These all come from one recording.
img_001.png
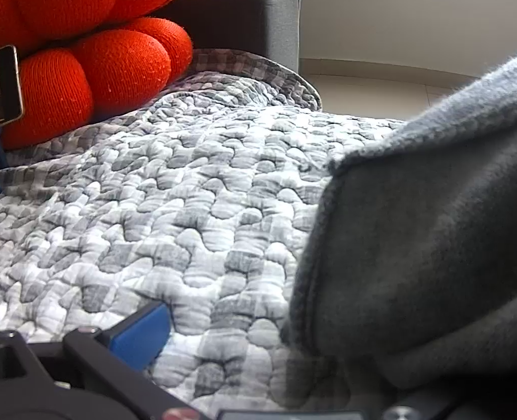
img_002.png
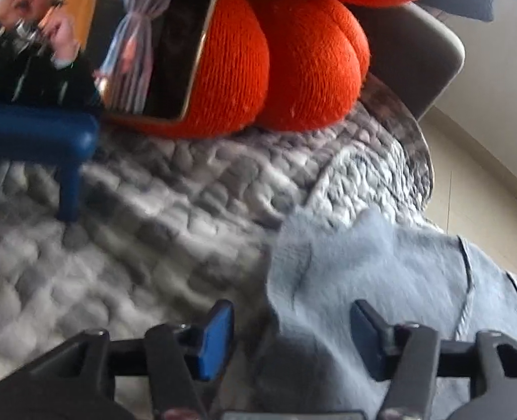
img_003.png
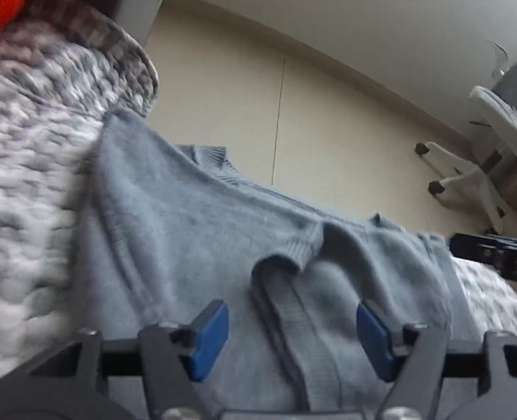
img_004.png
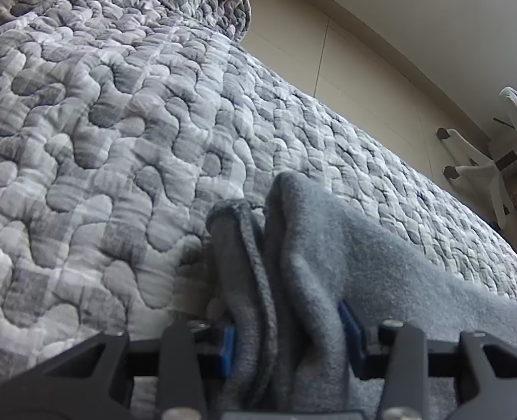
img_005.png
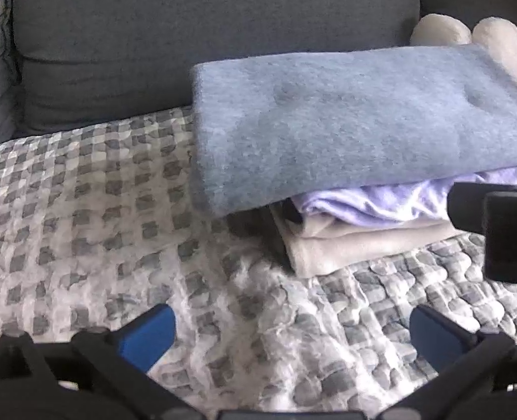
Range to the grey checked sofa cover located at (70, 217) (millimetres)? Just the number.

312

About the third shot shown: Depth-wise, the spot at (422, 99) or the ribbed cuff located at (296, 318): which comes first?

ribbed cuff located at (296, 318)

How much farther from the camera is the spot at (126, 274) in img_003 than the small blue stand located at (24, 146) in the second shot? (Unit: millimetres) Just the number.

32

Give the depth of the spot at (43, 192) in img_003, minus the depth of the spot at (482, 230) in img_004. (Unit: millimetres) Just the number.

-190

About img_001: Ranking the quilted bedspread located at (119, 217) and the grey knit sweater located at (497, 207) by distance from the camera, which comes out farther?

quilted bedspread

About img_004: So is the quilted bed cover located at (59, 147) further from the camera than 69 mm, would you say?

yes

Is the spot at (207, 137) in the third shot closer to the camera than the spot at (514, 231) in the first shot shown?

no

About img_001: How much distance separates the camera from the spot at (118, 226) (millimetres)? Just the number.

208

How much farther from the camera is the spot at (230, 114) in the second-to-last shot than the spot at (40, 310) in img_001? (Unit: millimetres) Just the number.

64

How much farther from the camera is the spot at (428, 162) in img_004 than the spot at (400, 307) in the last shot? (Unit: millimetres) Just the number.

1240

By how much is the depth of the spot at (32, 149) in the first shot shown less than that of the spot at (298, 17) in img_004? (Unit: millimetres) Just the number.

1203

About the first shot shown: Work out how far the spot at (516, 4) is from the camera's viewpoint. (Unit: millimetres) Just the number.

1399

